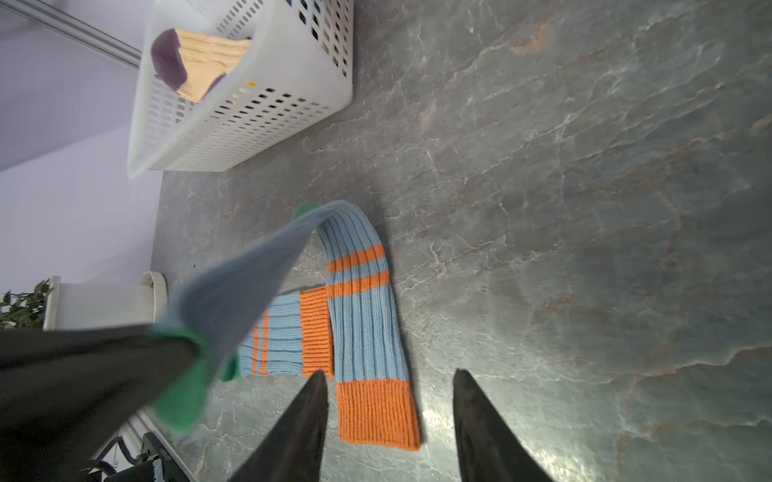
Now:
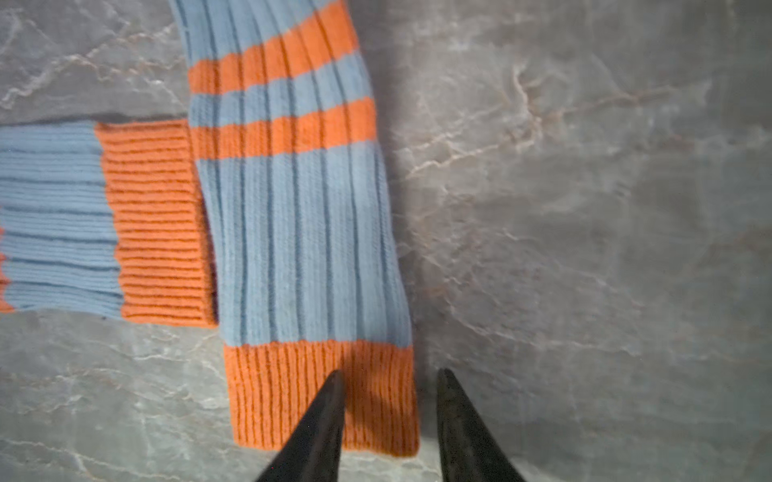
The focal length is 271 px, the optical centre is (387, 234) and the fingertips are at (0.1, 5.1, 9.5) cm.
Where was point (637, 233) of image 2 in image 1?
[497, 309]
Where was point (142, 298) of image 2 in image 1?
[308, 363]
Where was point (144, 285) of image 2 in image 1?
[310, 357]
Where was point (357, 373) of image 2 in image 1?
[387, 398]
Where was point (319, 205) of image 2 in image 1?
[369, 312]
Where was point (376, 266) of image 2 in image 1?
[389, 338]
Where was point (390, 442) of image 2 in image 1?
[403, 440]
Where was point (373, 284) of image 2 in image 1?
[389, 347]
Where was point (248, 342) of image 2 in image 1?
[344, 380]
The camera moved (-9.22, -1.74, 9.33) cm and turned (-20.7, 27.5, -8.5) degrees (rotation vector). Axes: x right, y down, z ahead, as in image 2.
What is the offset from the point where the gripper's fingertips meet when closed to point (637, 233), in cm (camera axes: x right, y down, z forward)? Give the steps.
Match in image 1: (497, 309)
Lens distortion: small
With the camera's turn undone = (497, 309) rotated by (20.7, -27.5, 8.5) degrees = (355, 211)
Disparity in x = 355 - 637 = -282 px
Pixels from centre = 355 - 387 = -32 px
Depth = (focal length * move right - pixels from centre * move ahead) / disparity = (271 * (-9.22) - (-32) * 9.33) / (-282) = (-2498.62 - (-298.56)) / (-282) = -2200.06 / (-282) = 7.8 cm
Right of the camera = (x - centre x) * depth / focal length = (637 - 387) * 7.8 / 271 = 7.2 cm
Down from the camera = (y - centre y) * depth / focal length = (233 - 234) * 7.8 / 271 = 0.0 cm
From the fingertips = (right, down, depth) - fingertips = (7.2, 0.0, 7.8) - (0.1, 5.1, 9.5) = (7.1, -5.1, -1.7) cm
Between the fingers? no
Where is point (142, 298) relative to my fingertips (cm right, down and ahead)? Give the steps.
Match in image 1: (308, 363)
Lens distortion: small, but non-square pixels can throw off triangulation
Depth: about 10.2 cm
Right of the camera = (x - centre x) * depth / focal length = (142 - 387) * 10.2 / 271 = -9.2 cm
Down from the camera = (y - centre y) * depth / focal length = (298 - 234) * 10.2 / 271 = 2.4 cm
From the fingertips = (right, down, depth) - fingertips = (-9.2, 2.4, 10.2) - (0.1, 5.1, 9.5) = (-9.3, -2.7, 0.7) cm
Between the fingers? no
